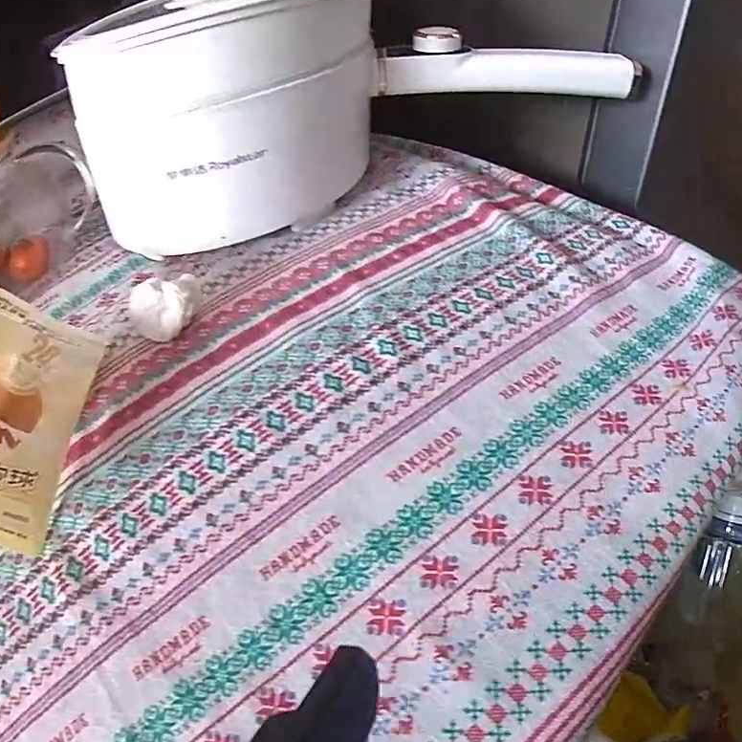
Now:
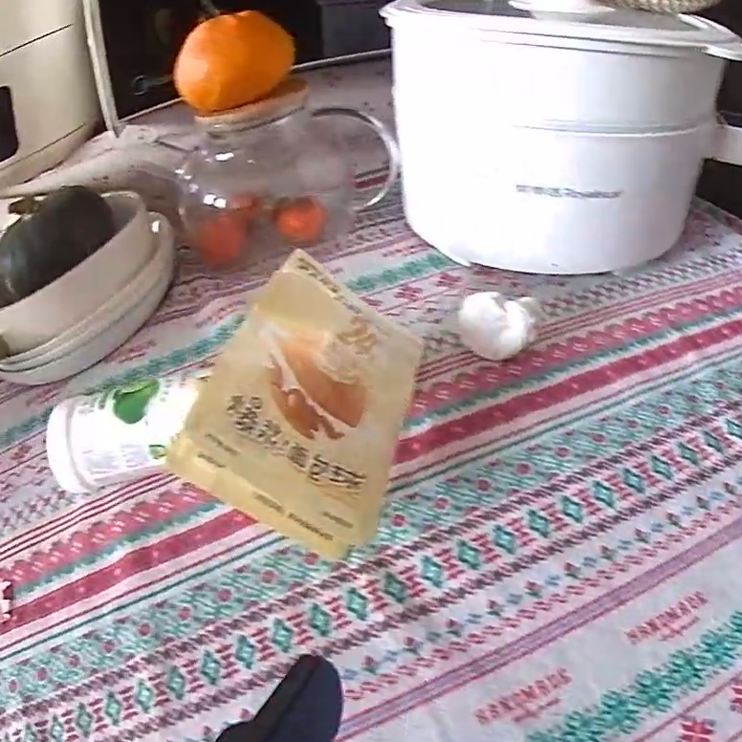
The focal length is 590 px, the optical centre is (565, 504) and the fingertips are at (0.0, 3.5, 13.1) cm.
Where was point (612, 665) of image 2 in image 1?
[246, 605]
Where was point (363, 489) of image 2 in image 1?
[36, 485]
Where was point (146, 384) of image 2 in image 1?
out of view
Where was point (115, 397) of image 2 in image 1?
out of view
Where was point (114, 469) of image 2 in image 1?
out of view
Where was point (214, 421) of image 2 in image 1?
out of view
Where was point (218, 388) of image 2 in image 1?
out of view
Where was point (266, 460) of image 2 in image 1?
out of view
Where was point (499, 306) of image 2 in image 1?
[157, 290]
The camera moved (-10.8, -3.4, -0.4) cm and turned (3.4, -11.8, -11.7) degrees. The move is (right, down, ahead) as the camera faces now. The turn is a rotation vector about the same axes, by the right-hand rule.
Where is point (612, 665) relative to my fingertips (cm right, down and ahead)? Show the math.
In image 1: (246, 605)
Lens distortion: too large to triangulate
Estimated depth: about 23.1 cm
Right of the camera: about 1.9 cm
Down from the camera: about 6.5 cm
From the fingertips = (right, down, depth) - fingertips = (1.9, 6.5, 23.1) - (0.0, 3.5, 13.1) = (1.9, 3.0, 10.0) cm
Between the fingers? no
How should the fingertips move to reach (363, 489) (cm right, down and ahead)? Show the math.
In image 1: (36, 485)
Lens distortion: too large to triangulate
Estimated depth: about 23.8 cm
Right of the camera: about -8.5 cm
Down from the camera: about -0.7 cm
From the fingertips = (right, down, depth) - fingertips = (-8.5, -0.7, 23.8) - (0.0, 3.5, 13.1) = (-8.5, -4.2, 10.7) cm
Between the fingers? no
